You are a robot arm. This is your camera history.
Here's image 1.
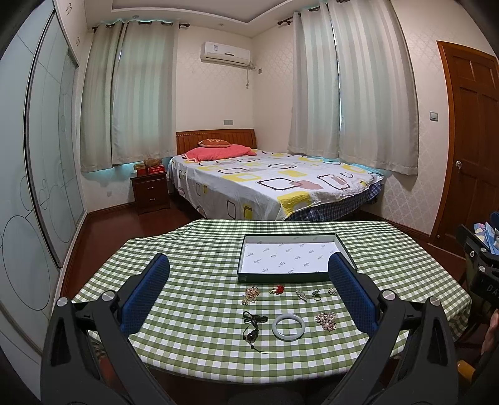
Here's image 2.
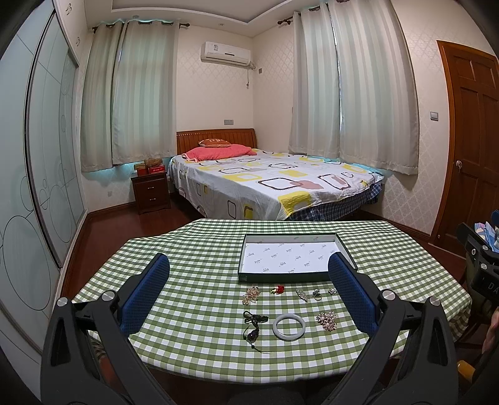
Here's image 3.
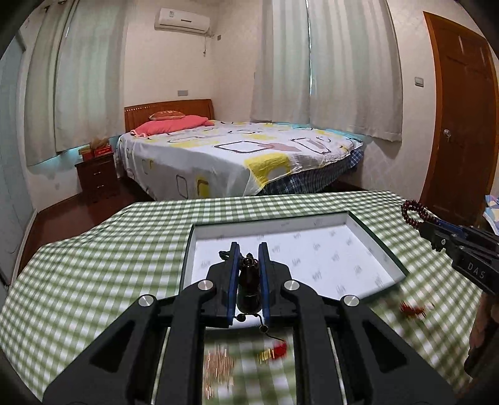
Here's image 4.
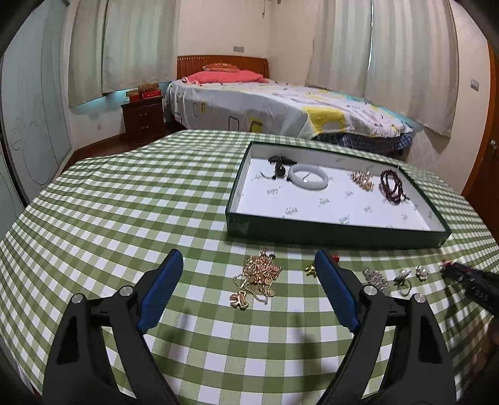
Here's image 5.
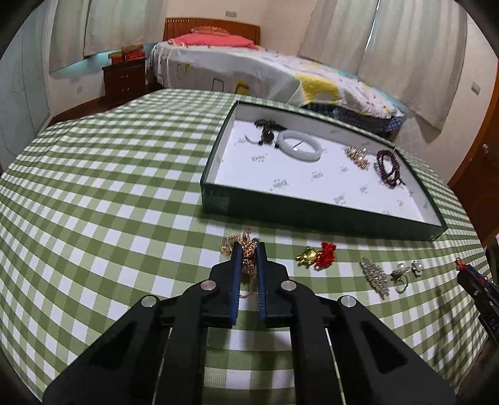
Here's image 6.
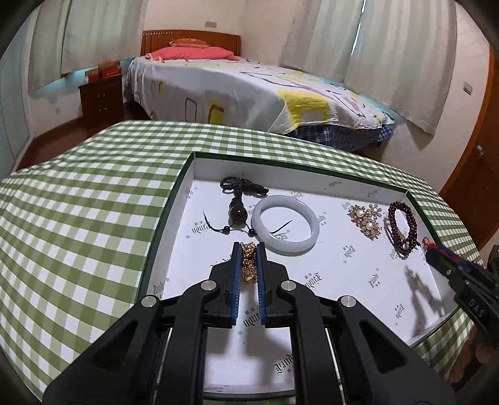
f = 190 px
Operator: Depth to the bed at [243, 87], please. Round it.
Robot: Approximately 0.4 m.
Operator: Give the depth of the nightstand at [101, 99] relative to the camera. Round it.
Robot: Its depth is about 1.2 m.
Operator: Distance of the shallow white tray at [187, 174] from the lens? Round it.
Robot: 0.2 m, roughly.
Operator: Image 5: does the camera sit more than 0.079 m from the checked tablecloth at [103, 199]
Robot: Yep.
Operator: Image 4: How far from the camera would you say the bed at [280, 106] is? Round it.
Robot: The depth is 0.6 m.
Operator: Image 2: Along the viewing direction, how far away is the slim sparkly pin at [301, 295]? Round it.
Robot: 0.4 m from the camera.
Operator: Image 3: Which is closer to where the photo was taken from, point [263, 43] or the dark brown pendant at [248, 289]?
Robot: The nearer one is the dark brown pendant at [248, 289].
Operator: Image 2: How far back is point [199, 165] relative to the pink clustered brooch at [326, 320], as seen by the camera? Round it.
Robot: Close to 1.6 m.
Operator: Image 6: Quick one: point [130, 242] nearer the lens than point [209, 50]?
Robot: Yep.
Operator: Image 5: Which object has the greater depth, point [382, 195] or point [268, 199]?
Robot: My answer is point [382, 195].
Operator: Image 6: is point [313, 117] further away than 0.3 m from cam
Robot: Yep.
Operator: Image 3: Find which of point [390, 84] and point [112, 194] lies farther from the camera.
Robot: That would be point [112, 194].
